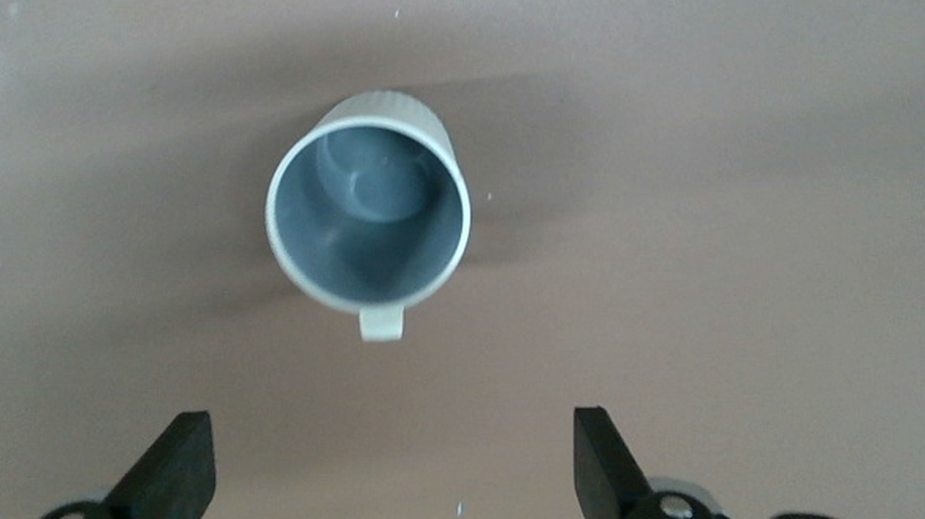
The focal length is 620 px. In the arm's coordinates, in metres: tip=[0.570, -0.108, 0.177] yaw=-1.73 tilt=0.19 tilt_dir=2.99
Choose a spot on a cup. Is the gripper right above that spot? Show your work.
Cup: pixel (366, 196)
Going straight down, the gripper lands at: (412, 200)
Offset right in the image ≈ -0.027 m
Offset up in the image ≈ 0.002 m
Image right, in the arm's axes = (cos(yaw), sin(yaw)) = (cos(-1.73), sin(-1.73)) = (-0.159, -0.987)
Image up, in the arm's axes = (-sin(yaw), cos(yaw)) = (0.987, -0.159)
Move = offset right × image right + offset up × image up = -0.027 × (-0.159, -0.987) + 0.002 × (0.987, -0.159) = (0.006, 0.026) m
Target = tip + move = (0.570, -0.108) + (0.006, 0.026) = (0.576, -0.082) m
Length of the move = √(0.006² + 0.026²) = 0.027 m
Lined up (within 0.02 m)? 0.027 ≥ 0.02, so no
